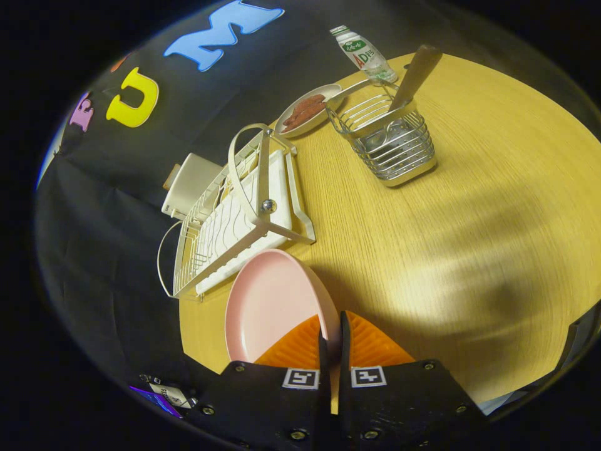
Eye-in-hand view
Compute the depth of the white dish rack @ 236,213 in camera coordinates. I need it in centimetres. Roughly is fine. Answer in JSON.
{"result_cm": 45}
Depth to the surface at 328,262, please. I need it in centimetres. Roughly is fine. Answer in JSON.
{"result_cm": 22}
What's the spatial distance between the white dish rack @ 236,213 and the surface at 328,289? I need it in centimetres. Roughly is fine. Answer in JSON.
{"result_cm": 32}
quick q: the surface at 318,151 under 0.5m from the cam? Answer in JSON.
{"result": true}
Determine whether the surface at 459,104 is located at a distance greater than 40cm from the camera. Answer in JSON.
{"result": false}
